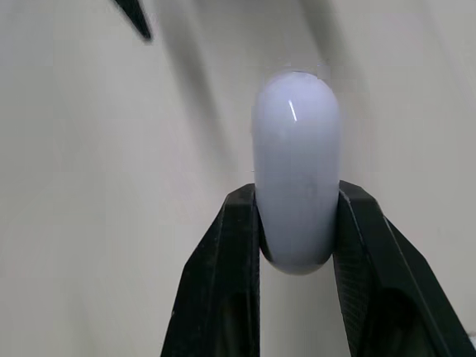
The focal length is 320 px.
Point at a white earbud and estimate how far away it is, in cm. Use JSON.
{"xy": [296, 113], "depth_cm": 7.0}
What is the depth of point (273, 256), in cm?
7.8
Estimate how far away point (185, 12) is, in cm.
19.7
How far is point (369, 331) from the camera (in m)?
0.063
